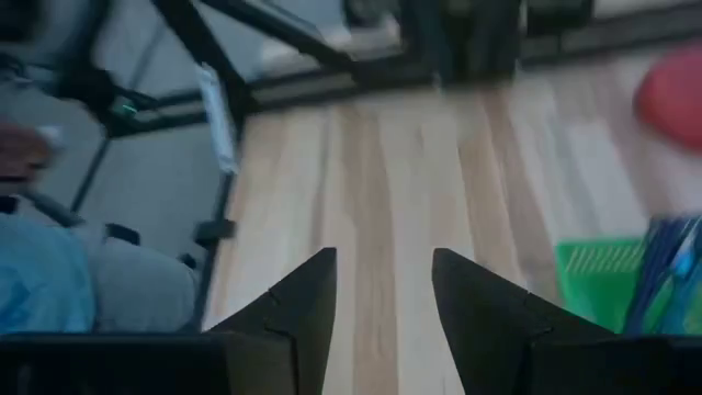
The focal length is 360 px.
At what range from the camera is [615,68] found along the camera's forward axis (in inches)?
18.27

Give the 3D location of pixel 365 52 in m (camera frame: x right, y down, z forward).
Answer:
(0.020, -0.216, 0.517)

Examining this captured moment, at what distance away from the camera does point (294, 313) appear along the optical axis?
0.213ft

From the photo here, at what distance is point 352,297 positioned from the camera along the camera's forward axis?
0.40m

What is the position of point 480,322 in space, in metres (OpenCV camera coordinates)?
(0.028, 0.026, 0.076)

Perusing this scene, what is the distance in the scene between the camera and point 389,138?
49.6 centimetres

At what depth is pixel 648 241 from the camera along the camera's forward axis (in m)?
0.29

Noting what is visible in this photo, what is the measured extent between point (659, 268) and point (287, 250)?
0.36m

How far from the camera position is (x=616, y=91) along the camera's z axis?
0.45m

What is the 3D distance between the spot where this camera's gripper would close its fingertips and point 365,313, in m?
0.29

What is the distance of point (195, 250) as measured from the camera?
1.580 feet

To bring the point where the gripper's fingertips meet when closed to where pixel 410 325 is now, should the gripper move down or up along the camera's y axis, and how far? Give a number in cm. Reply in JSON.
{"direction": "down", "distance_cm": 11.2}

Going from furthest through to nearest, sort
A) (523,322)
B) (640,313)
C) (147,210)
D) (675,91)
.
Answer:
1. (147,210)
2. (675,91)
3. (640,313)
4. (523,322)

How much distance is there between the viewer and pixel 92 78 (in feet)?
1.82

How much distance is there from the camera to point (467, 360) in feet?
0.27

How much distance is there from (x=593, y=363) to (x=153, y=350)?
0.05 metres

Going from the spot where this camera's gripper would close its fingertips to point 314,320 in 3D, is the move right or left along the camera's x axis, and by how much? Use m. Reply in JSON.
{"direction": "left", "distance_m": 0.018}

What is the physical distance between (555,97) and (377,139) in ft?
0.79

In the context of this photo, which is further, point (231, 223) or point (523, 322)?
point (231, 223)

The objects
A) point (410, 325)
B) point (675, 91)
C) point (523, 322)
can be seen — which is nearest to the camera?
point (523, 322)

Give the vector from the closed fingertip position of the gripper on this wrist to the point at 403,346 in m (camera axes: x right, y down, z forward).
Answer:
(0.041, 0.130, 0.250)

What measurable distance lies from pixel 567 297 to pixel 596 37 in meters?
0.38

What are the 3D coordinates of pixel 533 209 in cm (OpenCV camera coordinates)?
(20.4, 1.0, 39.7)

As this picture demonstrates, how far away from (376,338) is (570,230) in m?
0.24

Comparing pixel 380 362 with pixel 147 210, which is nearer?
pixel 380 362

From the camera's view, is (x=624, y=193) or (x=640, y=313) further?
(x=624, y=193)

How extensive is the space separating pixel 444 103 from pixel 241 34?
1.147 feet
